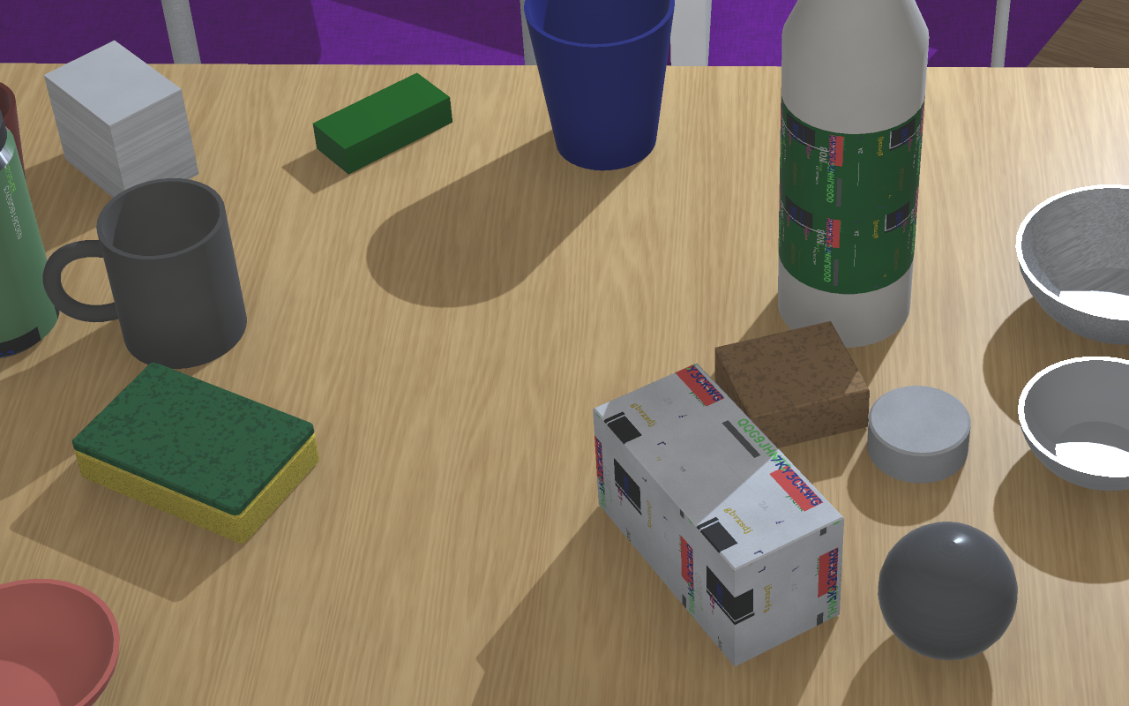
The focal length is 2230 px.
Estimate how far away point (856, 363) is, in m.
1.246
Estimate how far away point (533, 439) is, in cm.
121.4
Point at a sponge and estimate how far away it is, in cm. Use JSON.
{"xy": [197, 451], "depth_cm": 118.1}
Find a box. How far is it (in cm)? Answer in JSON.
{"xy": [719, 513], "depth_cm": 106.9}
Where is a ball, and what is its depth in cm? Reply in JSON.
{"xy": [947, 590], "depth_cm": 104.3}
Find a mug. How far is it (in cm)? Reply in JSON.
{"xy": [166, 290], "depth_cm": 123.3}
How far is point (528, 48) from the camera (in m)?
2.462
